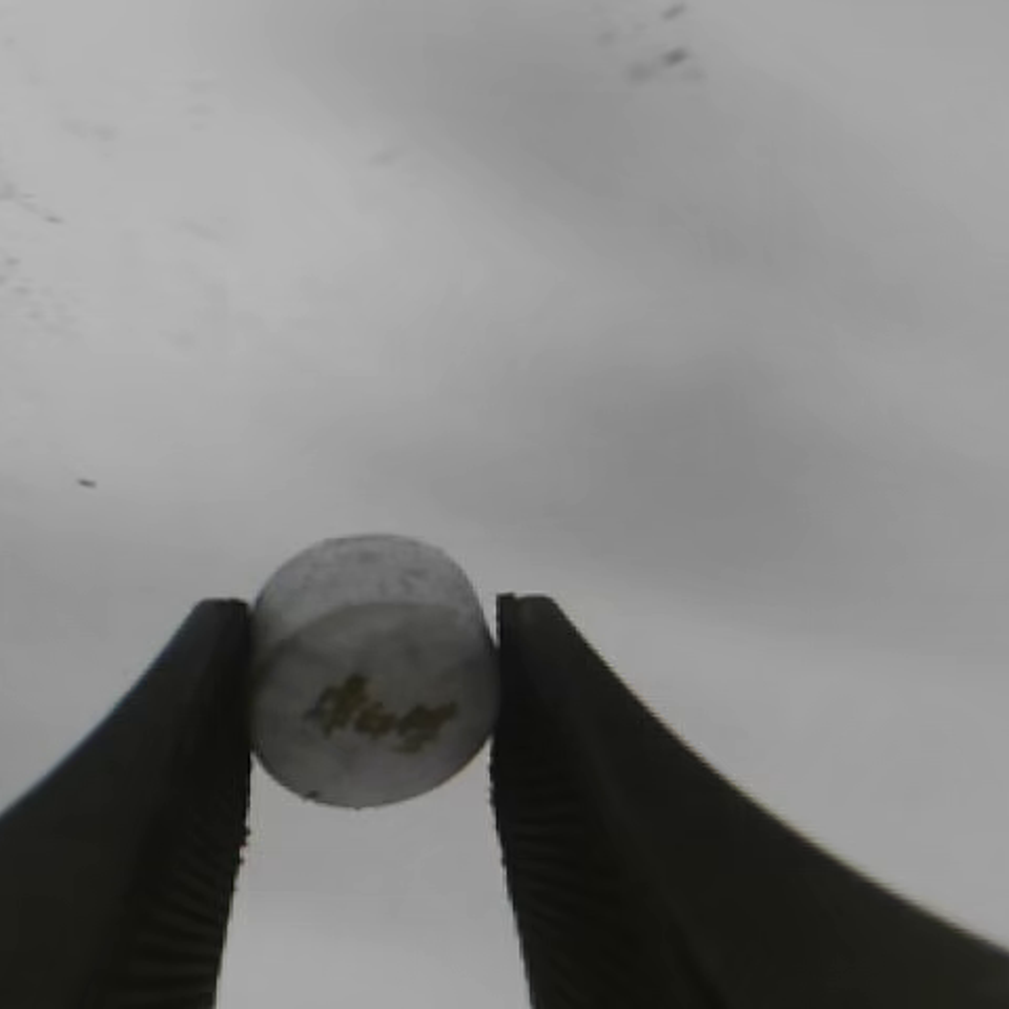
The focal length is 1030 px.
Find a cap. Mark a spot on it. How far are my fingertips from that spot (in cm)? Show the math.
Where the fingertips would meet: pixel (377, 682), depth: about 12.1 cm
Cap: pixel (373, 669), depth: about 10.8 cm
Forward = object depth - fingertip depth = 10.8 - 12.1 = -1.3 cm
Right of the fingertips: about 0.0 cm
Down from the fingertips: about -0.4 cm
Total distance = sqrt(forward^2 + right^2 + down^2) = sqrt((-1.3)^2 + 0.0^2 + (-0.4)^2) = 1.4 cm
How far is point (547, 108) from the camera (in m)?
0.22
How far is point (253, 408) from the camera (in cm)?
23.7
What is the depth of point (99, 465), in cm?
24.1
